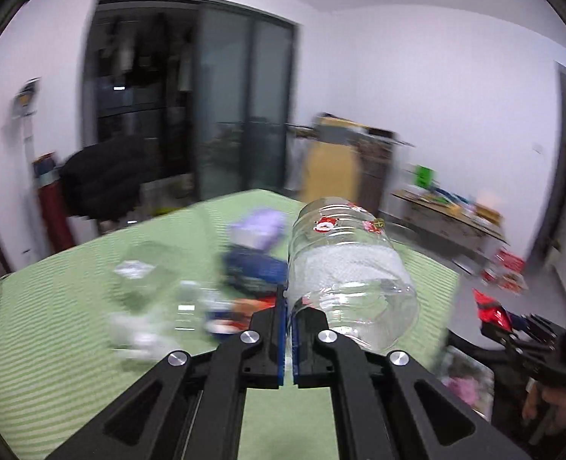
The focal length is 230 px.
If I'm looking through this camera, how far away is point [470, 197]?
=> Around 173 cm
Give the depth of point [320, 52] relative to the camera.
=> Around 236 cm
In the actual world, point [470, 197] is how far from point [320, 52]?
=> Around 251 cm
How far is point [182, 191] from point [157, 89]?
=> Around 166 cm
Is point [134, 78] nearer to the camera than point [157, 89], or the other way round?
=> Point [134, 78]
